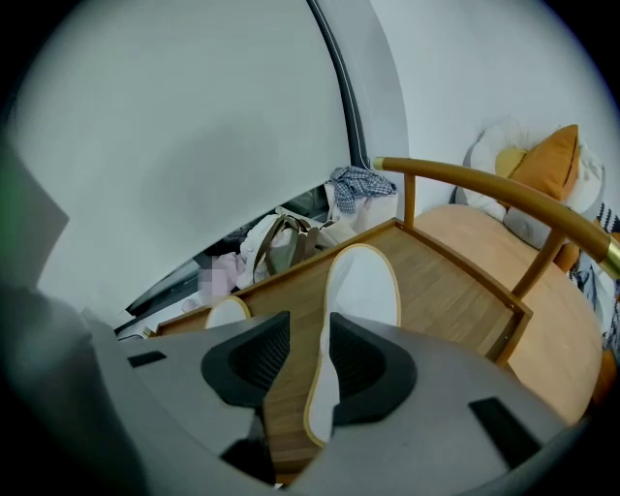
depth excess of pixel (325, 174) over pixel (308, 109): 19.3 centimeters
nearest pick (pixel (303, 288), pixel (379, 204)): pixel (303, 288)
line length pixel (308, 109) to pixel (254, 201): 42.7 centimeters
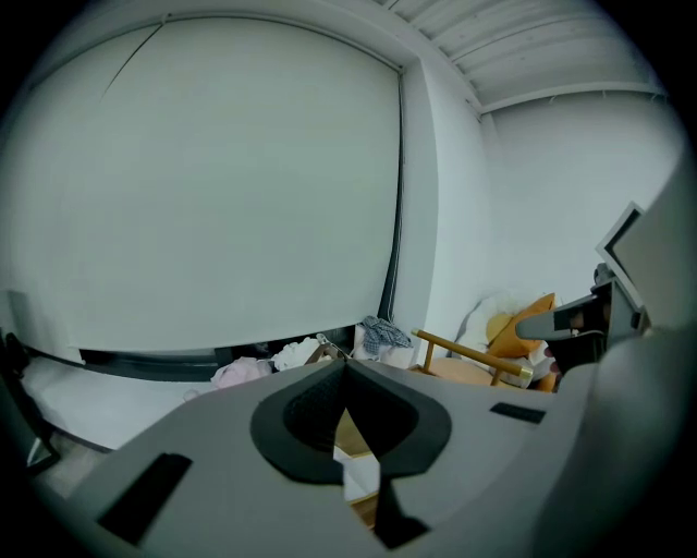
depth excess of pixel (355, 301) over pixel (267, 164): 36.9 centimeters
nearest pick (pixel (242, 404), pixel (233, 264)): pixel (242, 404)
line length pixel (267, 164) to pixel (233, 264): 40.2 centimeters
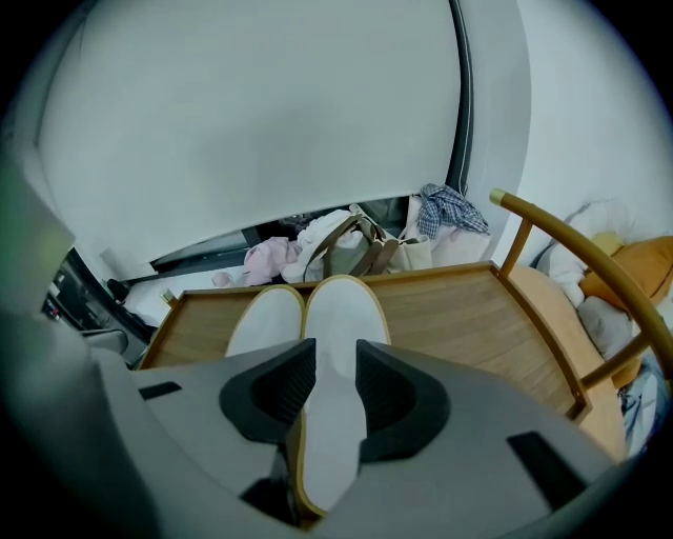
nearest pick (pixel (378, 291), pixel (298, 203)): pixel (378, 291)
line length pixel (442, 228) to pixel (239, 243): 103.1 centimeters
